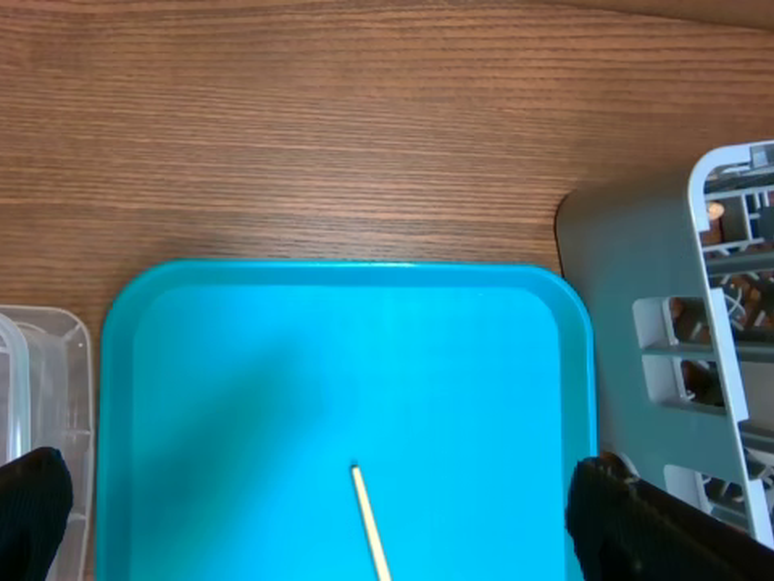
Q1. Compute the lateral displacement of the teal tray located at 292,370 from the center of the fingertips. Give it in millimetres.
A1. left by 17

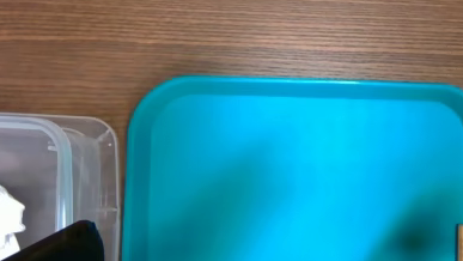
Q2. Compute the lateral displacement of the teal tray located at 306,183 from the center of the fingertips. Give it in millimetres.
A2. right by 16

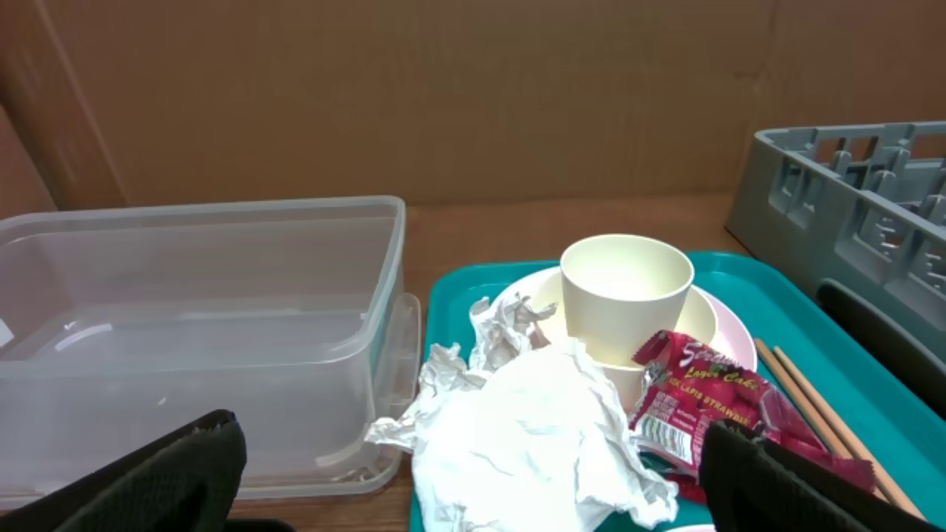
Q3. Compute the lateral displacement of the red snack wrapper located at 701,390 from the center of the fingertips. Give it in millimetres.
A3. right by 123

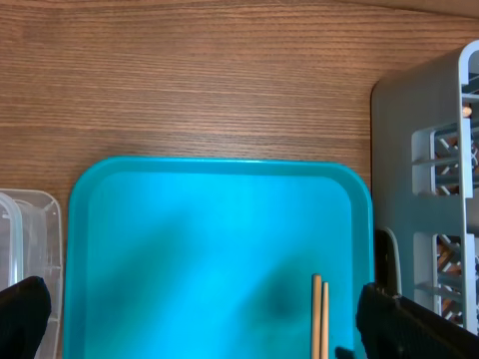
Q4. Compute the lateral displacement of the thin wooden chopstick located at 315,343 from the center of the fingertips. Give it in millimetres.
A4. right by 113

